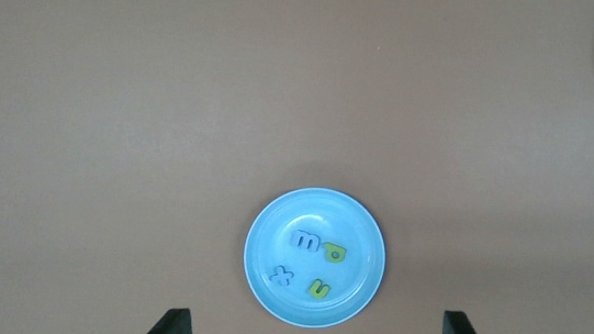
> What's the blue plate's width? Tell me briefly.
Somewhere near 20.2 centimetres.
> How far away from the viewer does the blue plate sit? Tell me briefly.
Close to 62.2 centimetres.
